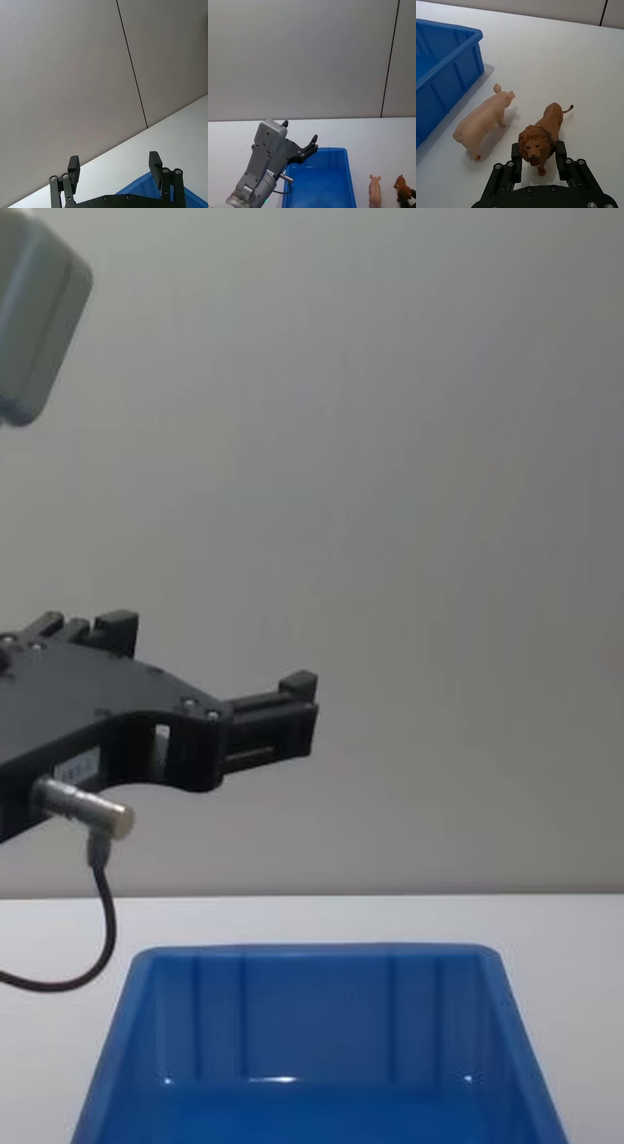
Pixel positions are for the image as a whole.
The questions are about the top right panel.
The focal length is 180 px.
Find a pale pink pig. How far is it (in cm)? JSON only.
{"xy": [481, 122], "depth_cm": 18.9}
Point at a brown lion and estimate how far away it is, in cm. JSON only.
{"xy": [545, 129], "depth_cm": 16.5}
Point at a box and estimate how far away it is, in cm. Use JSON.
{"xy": [439, 27], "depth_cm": 29.2}
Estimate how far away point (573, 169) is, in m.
0.139
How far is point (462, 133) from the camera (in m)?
0.180
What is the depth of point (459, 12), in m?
0.505
